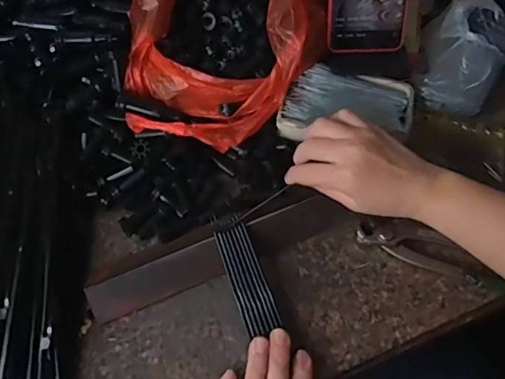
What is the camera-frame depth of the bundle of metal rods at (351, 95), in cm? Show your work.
Edge pixels: (283, 102), (414, 102)
True span across the view ≈ 13.1 cm
Span in pixels = 414 - 283 = 131 px
Focal length ≈ 480 px
Depth = focal length * true span / span in pixels = 480 * 13.1 / 131 = 48.0 cm
